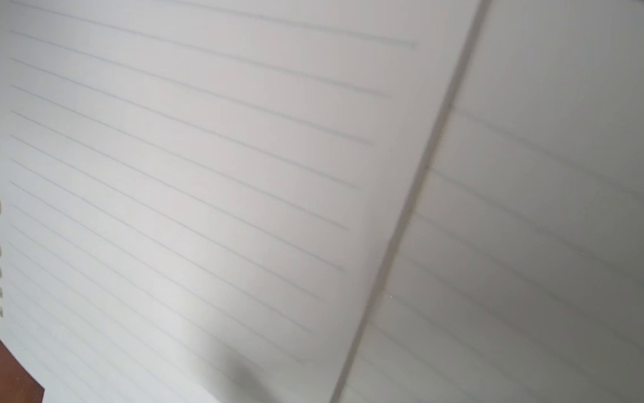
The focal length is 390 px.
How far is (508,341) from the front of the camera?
0.077m

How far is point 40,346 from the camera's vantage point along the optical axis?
0.449 ft

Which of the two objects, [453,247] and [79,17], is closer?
[453,247]

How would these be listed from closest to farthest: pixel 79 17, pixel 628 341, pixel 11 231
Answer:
pixel 628 341 → pixel 79 17 → pixel 11 231

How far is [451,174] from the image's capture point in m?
0.076

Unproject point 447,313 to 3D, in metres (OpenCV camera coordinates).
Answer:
(0.024, 0.021, 0.080)

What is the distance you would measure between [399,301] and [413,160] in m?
0.027

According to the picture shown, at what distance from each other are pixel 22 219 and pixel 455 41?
144mm

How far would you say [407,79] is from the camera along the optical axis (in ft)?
0.246

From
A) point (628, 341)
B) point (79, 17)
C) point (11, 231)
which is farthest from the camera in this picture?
point (11, 231)

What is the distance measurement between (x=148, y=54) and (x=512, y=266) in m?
0.089

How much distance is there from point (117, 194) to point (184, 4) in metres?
0.051

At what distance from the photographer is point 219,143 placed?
0.293 ft

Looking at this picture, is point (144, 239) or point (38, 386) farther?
point (38, 386)

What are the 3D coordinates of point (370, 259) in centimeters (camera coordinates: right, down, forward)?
(0.9, 1.1, 8.3)

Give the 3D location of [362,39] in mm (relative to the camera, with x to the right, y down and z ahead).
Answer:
(6, -27, 76)

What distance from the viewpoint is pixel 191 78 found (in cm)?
8.9

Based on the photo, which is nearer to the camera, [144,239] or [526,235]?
[526,235]

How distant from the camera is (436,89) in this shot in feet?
0.242

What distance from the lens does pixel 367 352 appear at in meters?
0.087

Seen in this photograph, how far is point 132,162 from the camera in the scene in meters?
0.100

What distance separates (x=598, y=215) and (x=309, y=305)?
0.054m
